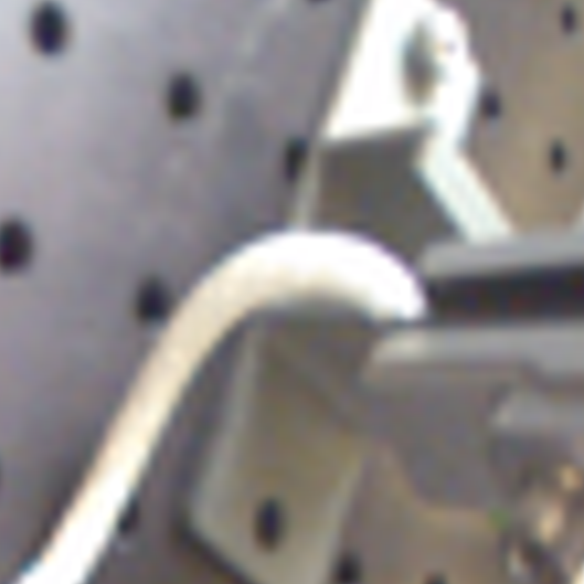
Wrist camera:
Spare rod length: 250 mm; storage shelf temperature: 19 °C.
(1) I need to know: is the point at (281, 270) nearer the camera than the point at (260, 100) is?
Solution: yes
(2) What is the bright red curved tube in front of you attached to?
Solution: The curved tube isn't red; it's white or cream.
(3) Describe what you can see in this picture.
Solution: A blurry close-up shows a pale, cable-like curved piece in front of grey metal parts, with surfaces dotted with dark holes behind them.
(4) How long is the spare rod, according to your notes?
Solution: The spare rod is 250 mm long.
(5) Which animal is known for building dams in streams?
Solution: The beaver.
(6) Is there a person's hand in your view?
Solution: No, there isn't.
